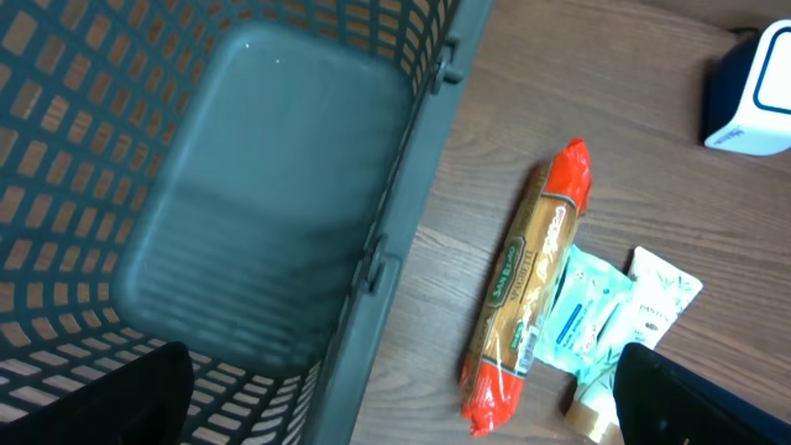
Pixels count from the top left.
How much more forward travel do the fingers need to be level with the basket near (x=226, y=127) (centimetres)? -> approximately 37 centimetres
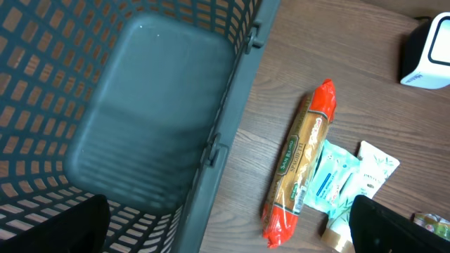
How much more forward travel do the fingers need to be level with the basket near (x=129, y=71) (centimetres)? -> approximately 37 centimetres
